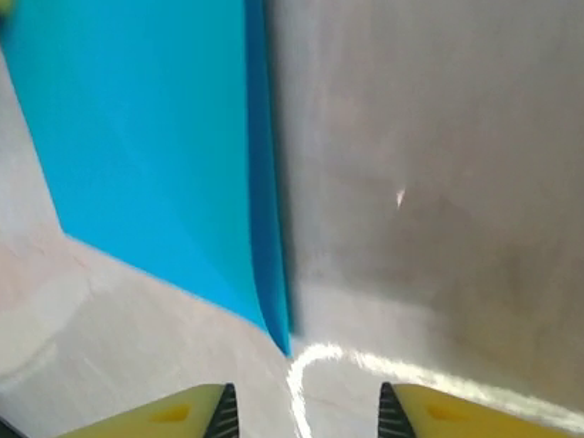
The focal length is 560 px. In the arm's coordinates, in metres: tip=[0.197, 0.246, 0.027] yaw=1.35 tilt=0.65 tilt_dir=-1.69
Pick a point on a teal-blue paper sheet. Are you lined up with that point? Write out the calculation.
Teal-blue paper sheet: at (137, 46)
Going straight down, the gripper lands at: (372, 340)
Gap right in the image ~ -0.057 m
Gap up in the image ~ 0.049 m
Image right, in the arm's axes = (cos(yaw), sin(yaw)) = (cos(1.35), sin(1.35)) = (0.219, 0.976)
Image up, in the arm's axes = (-sin(yaw), cos(yaw)) = (-0.976, 0.219)
Move = gap right * image right + gap up * image up = -0.057 * (0.219, 0.976) + 0.049 * (-0.976, 0.219) = (-0.060, -0.045) m
New position = tip + move = (0.197, 0.246) + (-0.060, -0.045) = (0.137, 0.201) m
Distance to move = sqrt((-0.060)**2 + (-0.045)**2) = 0.075 m
Lined up (within 0.02 m)? 0.075 >= 0.02, so no
